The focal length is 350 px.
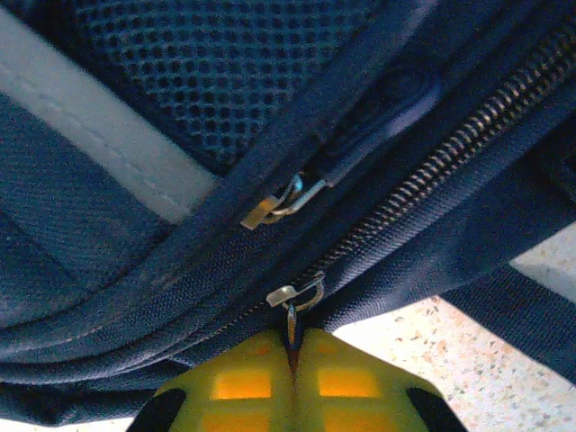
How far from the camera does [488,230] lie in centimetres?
10.4

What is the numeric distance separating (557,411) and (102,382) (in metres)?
0.165

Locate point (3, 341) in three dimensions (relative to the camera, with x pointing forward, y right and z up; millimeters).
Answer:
(84, -69, -29)

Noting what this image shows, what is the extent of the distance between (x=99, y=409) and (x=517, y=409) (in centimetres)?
15.2

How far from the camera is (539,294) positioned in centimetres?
12.3

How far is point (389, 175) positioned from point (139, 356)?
0.254ft

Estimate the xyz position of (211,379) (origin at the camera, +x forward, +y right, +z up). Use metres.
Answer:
(0.067, -0.015, -0.031)

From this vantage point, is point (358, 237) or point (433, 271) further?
point (433, 271)

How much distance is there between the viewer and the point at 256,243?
8.2cm

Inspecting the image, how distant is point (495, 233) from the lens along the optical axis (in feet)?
0.341

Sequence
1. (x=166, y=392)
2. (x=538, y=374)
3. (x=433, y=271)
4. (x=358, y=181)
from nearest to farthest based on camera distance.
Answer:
(x=166, y=392), (x=358, y=181), (x=433, y=271), (x=538, y=374)

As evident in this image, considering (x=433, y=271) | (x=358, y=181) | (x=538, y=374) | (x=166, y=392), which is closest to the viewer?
(x=166, y=392)

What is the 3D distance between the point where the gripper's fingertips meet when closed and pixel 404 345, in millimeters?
61

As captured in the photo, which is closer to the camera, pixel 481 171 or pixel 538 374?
pixel 481 171

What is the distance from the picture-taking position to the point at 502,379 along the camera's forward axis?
134 millimetres

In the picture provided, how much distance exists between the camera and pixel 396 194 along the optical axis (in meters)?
0.082

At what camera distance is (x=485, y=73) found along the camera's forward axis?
0.073 m

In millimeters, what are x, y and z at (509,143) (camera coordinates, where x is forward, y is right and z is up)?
(79, 50, 17)

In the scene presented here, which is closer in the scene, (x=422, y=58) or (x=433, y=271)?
(x=422, y=58)

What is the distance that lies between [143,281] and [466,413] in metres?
0.133

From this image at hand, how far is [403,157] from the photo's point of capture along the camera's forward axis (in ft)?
0.263

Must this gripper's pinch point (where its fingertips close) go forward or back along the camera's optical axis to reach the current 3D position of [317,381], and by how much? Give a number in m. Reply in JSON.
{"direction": "back", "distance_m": 0.026}

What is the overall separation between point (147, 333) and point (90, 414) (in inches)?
2.00

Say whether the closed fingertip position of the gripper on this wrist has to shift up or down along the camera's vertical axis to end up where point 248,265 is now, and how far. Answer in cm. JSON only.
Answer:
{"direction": "up", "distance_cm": 2.4}

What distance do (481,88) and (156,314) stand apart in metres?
0.090

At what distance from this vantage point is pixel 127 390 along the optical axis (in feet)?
0.376

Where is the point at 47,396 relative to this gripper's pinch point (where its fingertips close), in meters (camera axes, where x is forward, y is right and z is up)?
(0.015, -0.077, -0.020)
